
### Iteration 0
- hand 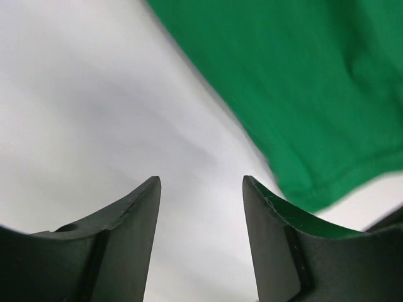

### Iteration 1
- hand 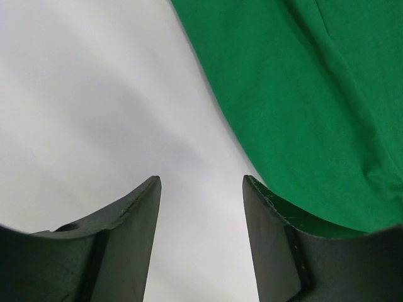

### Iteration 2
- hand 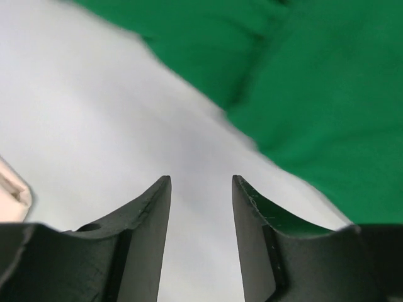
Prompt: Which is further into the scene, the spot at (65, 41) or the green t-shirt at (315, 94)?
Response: spot at (65, 41)

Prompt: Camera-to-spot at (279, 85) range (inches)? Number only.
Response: 7.2

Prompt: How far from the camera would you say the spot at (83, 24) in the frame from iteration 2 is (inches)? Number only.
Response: 9.2

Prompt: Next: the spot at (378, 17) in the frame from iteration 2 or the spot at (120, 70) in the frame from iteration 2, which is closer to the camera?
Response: spot at (378, 17) in the frame from iteration 2

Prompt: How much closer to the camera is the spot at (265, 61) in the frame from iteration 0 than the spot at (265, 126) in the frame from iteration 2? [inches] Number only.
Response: 1.3

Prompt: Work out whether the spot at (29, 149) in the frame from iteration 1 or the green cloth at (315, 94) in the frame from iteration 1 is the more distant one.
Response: spot at (29, 149) in the frame from iteration 1

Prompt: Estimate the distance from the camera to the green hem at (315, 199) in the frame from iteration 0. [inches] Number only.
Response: 7.7

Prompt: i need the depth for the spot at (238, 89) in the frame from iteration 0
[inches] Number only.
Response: 6.6

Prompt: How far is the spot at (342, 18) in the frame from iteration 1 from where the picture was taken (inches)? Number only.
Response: 6.9

